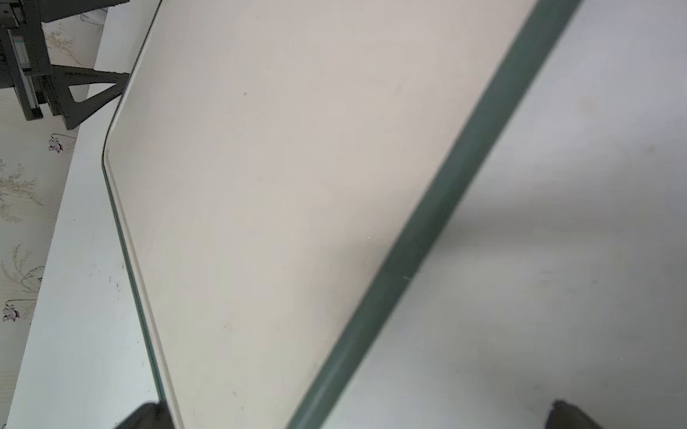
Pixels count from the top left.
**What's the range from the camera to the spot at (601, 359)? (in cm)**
~9.5 cm

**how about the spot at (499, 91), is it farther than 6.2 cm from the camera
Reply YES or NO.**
YES

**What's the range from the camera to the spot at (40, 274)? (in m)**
~0.573 m

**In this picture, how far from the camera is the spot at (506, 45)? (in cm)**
~12.1 cm

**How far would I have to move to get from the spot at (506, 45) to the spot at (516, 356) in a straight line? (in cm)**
~8.6 cm

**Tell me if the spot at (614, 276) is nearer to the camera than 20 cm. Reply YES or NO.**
YES

